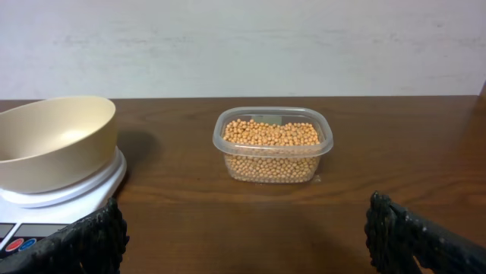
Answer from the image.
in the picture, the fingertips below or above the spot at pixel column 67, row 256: above
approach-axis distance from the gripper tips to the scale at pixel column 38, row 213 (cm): 15.2
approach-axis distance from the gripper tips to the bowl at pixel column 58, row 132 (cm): 27.0
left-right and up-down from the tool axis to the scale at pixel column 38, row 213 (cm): 24.1 to the left / 13.3 down
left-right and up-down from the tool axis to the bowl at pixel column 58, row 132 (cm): 28.3 to the left / 8.0 down
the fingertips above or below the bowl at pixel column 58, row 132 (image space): below
